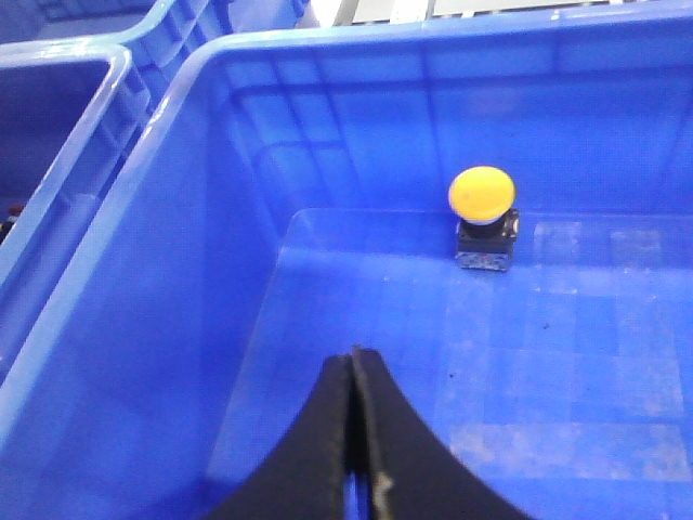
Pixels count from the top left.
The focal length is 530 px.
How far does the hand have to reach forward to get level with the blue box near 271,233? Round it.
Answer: 11 in
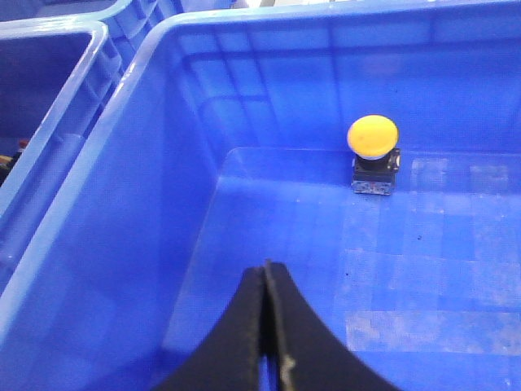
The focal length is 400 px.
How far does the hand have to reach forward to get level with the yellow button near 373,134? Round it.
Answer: 8 in
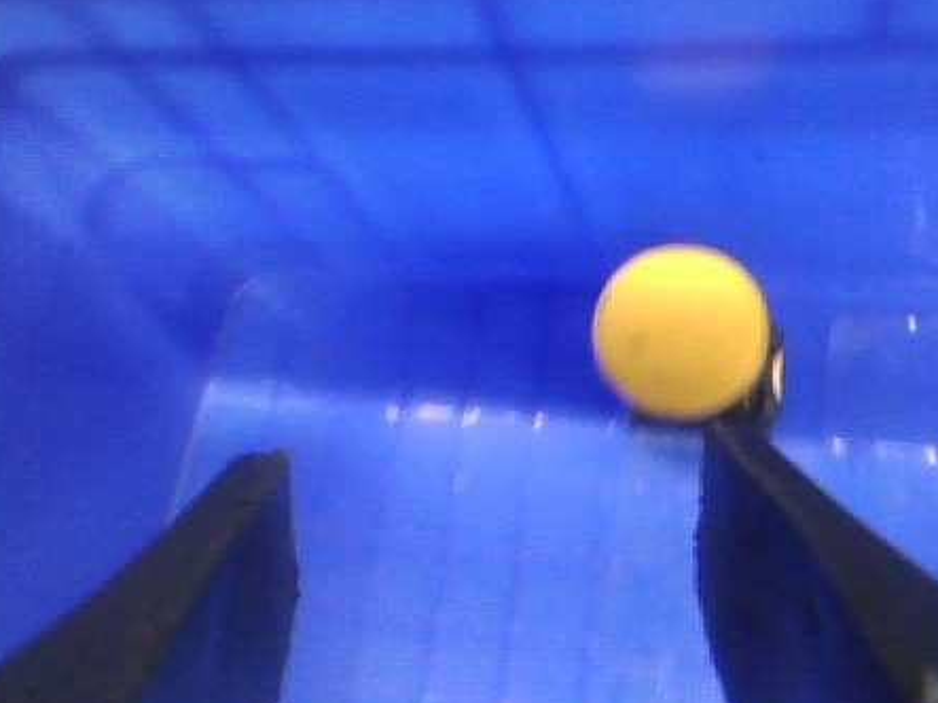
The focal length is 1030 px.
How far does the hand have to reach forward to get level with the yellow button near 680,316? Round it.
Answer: 4 in
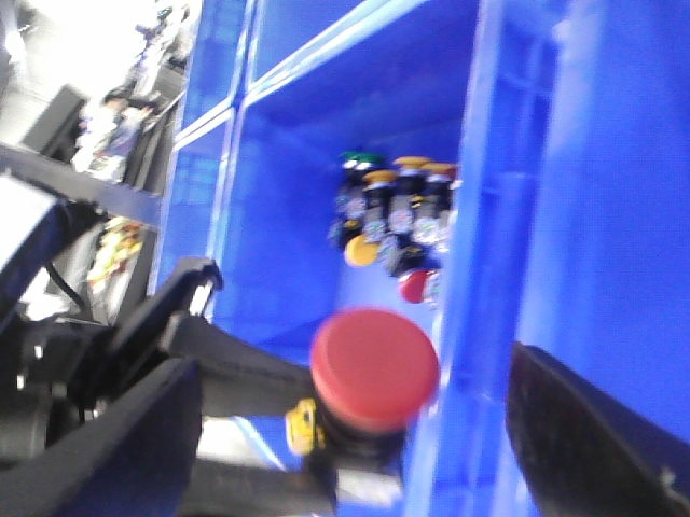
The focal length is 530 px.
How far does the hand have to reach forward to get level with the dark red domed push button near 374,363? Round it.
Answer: 1 in
